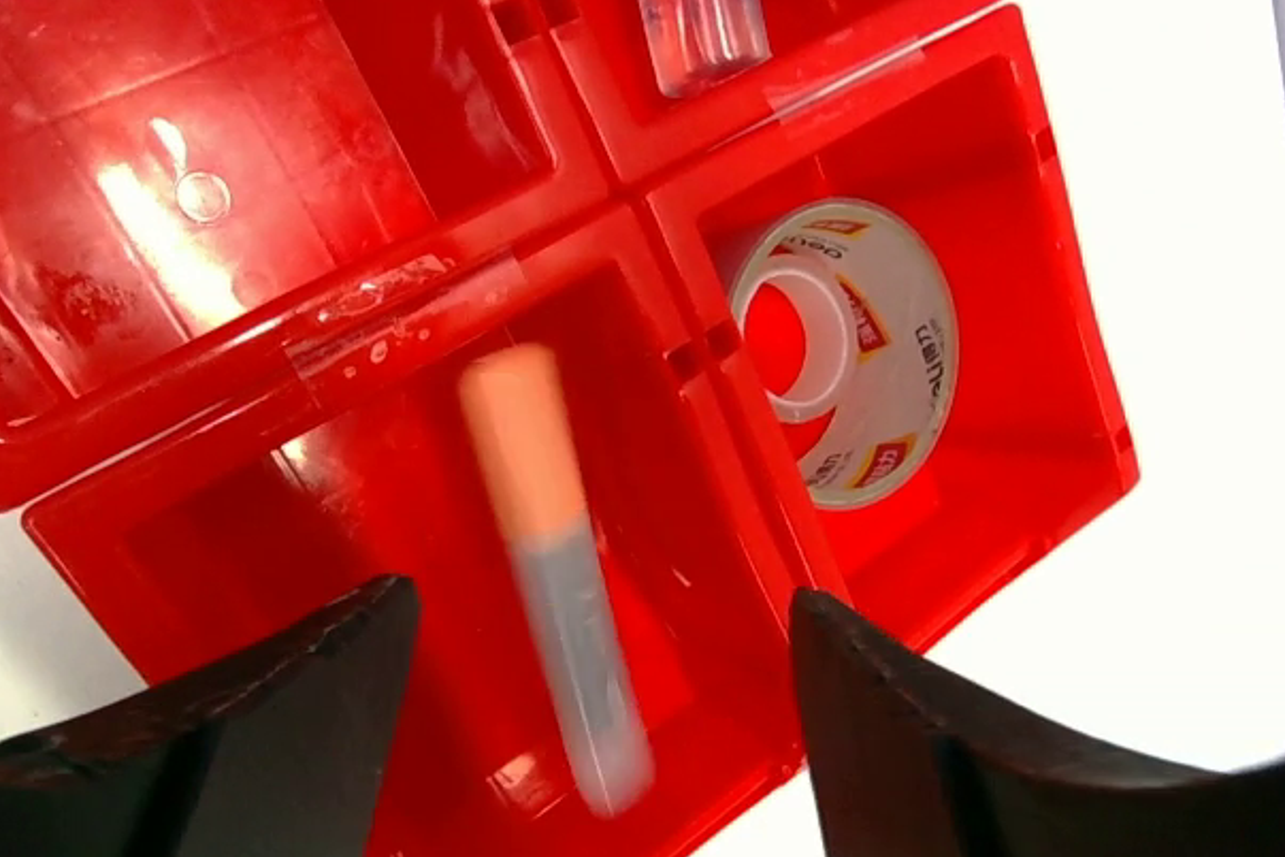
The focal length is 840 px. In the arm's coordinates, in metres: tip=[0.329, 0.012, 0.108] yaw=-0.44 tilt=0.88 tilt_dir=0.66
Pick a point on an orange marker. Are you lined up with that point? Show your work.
Orange marker: pixel (510, 389)
Going straight down, the gripper lands at: (443, 530)
Error right in the picture: about 0.004 m
Error up in the picture: about 0.038 m
Picture right, in the arm's axes = (cos(yaw), sin(yaw)) = (cos(-0.44), sin(-0.44)) = (0.905, -0.426)
Picture up, in the arm's axes = (-sin(yaw), cos(yaw)) = (0.426, 0.905)
Move = error right * picture right + error up * picture up = 0.004 * (0.905, -0.426) + 0.038 * (0.426, 0.905) = (0.020, 0.033) m
Goal = tip + move = (0.329, 0.012) + (0.020, 0.033) = (0.349, 0.045) m
Length of the move = sqrt(0.020^2 + 0.033^2) = 0.039 m
Lined up (within 0.02 m)? 0.039 >= 0.02, so no
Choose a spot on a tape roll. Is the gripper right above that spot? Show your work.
Tape roll: pixel (893, 399)
Going straight down, the gripper lands at: (443, 530)
Error right in the picture: about 0.135 m
Error up in the picture: about 0.038 m
Picture right, in the arm's axes = (cos(yaw), sin(yaw)) = (cos(-0.44), sin(-0.44)) = (0.905, -0.426)
Picture up, in the arm's axes = (-sin(yaw), cos(yaw)) = (0.426, 0.905)
Move = error right * picture right + error up * picture up = 0.135 * (0.905, -0.426) + 0.038 * (0.426, 0.905) = (0.138, -0.023) m
Goal = tip + move = (0.329, 0.012) + (0.138, -0.023) = (0.467, -0.011) m
Length of the move = sqrt(0.138^2 + (-0.023)^2) = 0.140 m
Lined up (within 0.02 m)? 0.140 >= 0.02, so no
